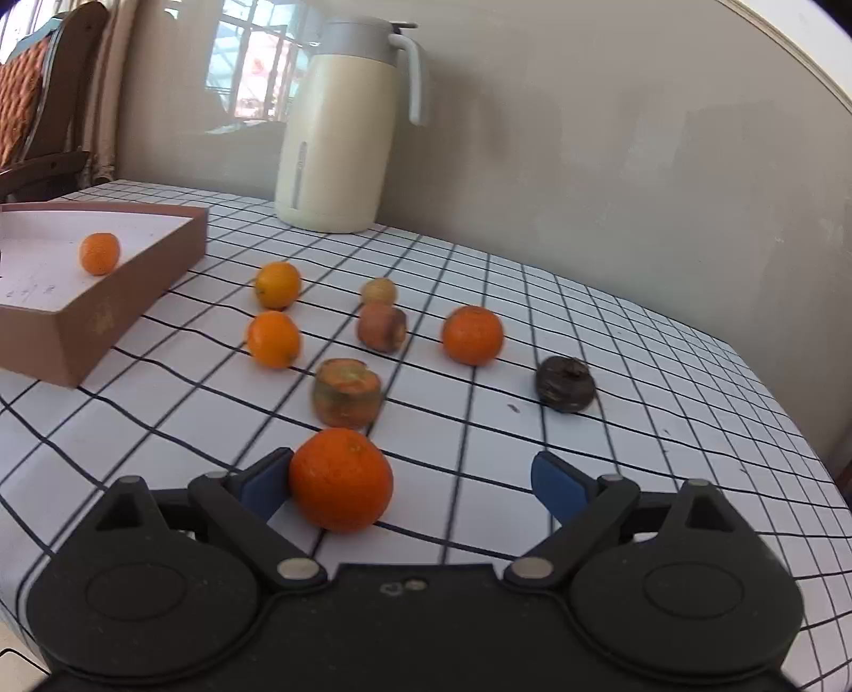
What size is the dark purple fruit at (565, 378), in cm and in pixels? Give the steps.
Actual size ≈ 3.6 cm
Opposite edges: (565, 356), (565, 412)
Size in pixels = 412 - 356 = 56 px
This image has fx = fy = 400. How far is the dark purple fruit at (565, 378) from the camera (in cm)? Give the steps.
Distance from the camera = focal length × actual size / size in pixels = 400 × 3.6 / 56 = 25.7 cm
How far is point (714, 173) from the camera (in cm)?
41.5
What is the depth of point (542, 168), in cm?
48.3
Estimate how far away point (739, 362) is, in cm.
44.7
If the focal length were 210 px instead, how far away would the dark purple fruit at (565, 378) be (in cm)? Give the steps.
Distance from the camera = focal length × actual size / size in pixels = 210 × 3.6 / 56 = 13.5 cm
